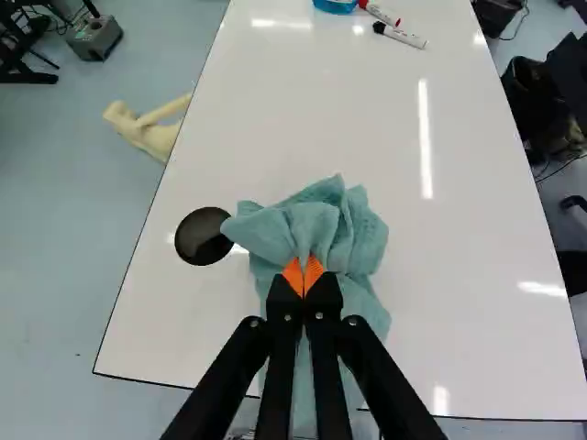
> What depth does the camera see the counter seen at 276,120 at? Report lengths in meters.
0.393 m
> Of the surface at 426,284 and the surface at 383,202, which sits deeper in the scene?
the surface at 383,202
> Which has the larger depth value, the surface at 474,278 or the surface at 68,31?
the surface at 68,31
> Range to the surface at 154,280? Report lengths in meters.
0.296 m
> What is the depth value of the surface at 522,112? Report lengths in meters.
1.041 m
